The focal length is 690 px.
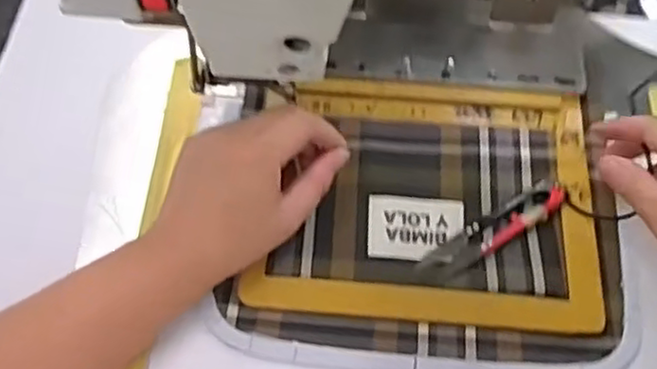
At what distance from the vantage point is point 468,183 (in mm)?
445

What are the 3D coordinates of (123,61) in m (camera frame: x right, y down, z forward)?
(-0.148, -0.088, 0.496)

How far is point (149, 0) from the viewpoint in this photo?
34.5 cm

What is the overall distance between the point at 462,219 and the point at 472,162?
0.04m

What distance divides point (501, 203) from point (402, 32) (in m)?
0.15

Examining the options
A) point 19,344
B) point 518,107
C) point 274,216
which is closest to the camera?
point 19,344

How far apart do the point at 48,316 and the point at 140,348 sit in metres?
0.06

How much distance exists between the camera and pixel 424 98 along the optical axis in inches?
18.61

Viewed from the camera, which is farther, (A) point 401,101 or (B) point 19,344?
(A) point 401,101

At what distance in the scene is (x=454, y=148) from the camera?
0.46 m

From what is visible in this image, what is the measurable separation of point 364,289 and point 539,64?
20.5 centimetres

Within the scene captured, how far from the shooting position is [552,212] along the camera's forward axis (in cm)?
42.9

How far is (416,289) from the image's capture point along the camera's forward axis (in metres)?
0.41

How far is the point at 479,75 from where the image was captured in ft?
1.57

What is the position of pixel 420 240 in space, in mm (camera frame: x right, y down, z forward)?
(57, 35, 425)

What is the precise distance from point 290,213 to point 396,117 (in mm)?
123

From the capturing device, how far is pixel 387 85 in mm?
472

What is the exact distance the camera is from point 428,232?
0.43 m

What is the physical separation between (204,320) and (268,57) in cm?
15.5

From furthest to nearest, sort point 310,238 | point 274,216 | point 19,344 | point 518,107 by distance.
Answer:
1. point 518,107
2. point 310,238
3. point 274,216
4. point 19,344

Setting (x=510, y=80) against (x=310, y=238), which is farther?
(x=510, y=80)

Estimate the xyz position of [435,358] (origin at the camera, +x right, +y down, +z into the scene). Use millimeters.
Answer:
(61, 99, 391)

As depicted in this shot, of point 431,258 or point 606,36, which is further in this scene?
point 606,36
